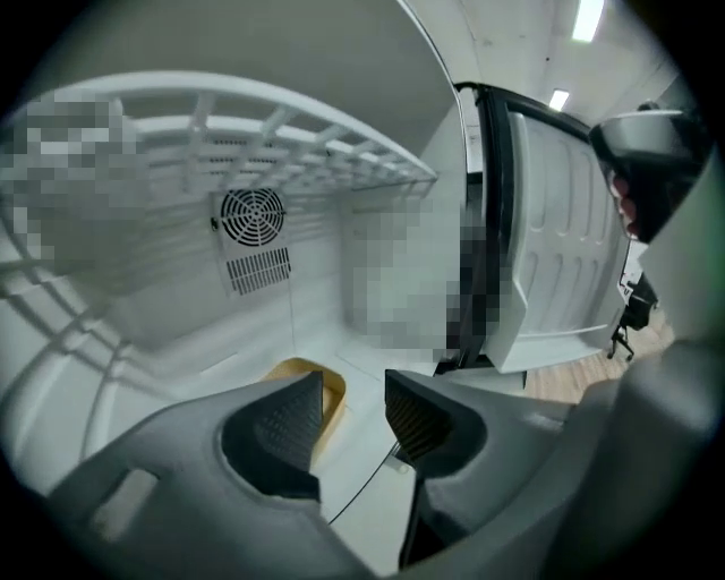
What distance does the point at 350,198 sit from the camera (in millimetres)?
291

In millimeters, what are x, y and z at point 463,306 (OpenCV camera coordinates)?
(161, 29, 244)

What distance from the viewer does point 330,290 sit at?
1.079ft

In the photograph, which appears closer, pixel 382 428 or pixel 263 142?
pixel 263 142

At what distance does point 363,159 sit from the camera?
0.419ft

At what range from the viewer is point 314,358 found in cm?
29.3

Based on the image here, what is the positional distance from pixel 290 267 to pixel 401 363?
0.243 metres

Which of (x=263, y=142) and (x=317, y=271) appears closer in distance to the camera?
(x=263, y=142)

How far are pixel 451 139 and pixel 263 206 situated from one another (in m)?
0.262

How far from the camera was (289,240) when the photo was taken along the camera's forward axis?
0.784 ft

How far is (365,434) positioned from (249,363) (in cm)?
19.2

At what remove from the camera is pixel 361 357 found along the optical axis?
297 mm

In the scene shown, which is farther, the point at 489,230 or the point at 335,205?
the point at 335,205

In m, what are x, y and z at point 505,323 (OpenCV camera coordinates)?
(0.215, 0.053, 0.207)

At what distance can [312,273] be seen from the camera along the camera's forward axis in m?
0.287

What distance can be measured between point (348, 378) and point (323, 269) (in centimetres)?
19.4

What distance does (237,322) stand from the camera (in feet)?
0.653
